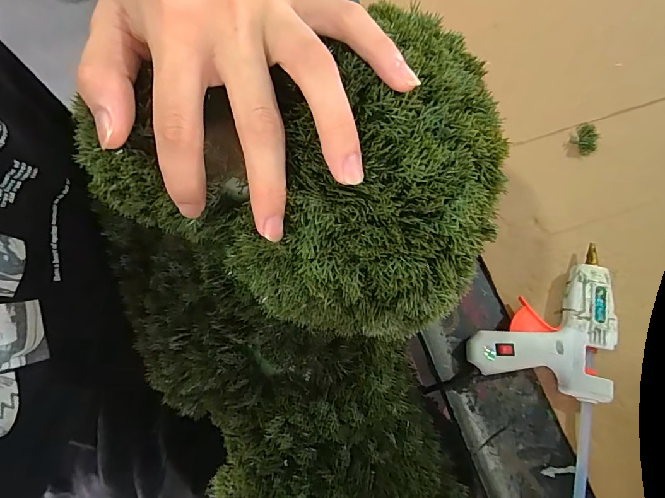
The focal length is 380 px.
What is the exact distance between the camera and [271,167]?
16.8 centimetres

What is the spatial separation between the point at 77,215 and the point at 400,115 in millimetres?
320

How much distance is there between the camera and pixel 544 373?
33.9 cm

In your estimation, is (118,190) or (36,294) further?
(36,294)

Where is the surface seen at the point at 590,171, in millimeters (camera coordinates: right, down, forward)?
(272, -82, 405)

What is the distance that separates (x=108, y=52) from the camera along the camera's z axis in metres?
0.16

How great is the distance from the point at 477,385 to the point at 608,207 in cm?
23.0

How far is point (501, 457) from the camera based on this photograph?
1.057ft

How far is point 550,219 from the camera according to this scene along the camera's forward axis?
1.267 ft

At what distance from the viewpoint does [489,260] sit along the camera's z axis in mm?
374

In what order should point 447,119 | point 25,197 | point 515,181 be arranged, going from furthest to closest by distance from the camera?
point 515,181 → point 25,197 → point 447,119

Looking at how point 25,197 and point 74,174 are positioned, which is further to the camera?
point 74,174

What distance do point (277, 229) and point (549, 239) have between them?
12.24 inches

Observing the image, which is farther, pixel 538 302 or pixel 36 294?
pixel 538 302

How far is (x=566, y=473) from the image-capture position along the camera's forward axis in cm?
31.4

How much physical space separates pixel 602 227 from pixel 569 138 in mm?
104

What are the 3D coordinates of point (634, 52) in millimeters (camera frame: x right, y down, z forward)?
(354, -230, 450)

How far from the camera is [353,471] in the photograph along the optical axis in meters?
0.28

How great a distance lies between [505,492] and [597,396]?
0.11 metres

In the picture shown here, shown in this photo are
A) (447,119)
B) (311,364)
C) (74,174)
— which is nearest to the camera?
(447,119)

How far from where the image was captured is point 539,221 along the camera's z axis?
0.39m

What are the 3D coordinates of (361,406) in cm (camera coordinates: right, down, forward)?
(2.2, 12.0, 29.4)

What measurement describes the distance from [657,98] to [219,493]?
61.3 cm
